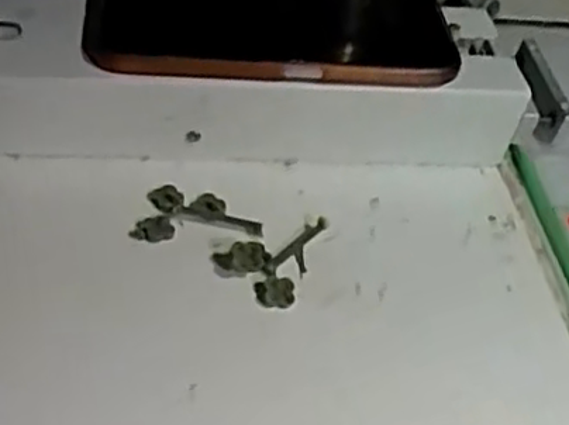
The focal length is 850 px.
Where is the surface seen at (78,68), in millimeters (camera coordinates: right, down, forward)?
(-88, -62, 355)

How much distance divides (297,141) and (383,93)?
0.044m

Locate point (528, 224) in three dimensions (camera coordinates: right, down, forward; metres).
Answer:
(0.110, 0.006, 0.400)

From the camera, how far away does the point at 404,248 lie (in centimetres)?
37.2

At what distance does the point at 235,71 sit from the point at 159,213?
6.9 cm

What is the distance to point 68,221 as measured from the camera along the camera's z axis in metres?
0.360

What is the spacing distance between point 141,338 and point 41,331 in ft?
0.144

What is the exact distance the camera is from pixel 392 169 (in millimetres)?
409

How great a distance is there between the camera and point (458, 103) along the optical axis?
390 millimetres

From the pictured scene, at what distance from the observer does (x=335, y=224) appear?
0.374 meters

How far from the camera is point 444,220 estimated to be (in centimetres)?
39.1

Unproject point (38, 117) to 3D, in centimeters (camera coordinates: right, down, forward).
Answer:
(-10.9, -4.2, 36.5)

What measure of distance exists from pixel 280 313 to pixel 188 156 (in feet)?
0.305

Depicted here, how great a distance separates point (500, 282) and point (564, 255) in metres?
0.035

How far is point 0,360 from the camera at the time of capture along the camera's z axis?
35.4 cm

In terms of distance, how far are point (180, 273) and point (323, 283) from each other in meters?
0.059

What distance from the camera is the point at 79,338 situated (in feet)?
1.166

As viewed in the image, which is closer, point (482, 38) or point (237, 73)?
point (237, 73)

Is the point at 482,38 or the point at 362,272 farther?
the point at 482,38

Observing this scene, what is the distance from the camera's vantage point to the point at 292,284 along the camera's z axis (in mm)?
343

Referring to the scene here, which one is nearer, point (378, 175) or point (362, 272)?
point (362, 272)
